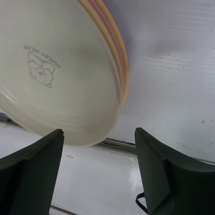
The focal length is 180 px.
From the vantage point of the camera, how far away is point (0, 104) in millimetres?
235

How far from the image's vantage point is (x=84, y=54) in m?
0.168

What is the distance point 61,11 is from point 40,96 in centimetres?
11.6

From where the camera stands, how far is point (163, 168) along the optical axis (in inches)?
3.06

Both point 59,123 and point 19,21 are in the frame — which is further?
point 59,123

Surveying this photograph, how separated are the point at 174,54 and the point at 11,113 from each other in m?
0.219

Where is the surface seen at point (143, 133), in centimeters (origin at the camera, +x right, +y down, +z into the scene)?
(2.5, 1.8, 12.5)

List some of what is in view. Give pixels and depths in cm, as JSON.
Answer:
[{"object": "cream plate", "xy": [41, 67], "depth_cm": 19.5}]

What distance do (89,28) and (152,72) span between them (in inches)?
3.39

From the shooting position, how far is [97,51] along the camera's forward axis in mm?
160

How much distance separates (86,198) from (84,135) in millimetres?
363

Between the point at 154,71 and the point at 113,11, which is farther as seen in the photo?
the point at 154,71

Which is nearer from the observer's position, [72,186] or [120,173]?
[120,173]

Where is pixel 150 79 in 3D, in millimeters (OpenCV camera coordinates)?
(49, -31, 203)

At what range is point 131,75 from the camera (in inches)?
8.17

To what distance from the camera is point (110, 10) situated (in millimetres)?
167

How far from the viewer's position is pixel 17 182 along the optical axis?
7.1 centimetres

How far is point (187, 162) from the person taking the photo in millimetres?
75
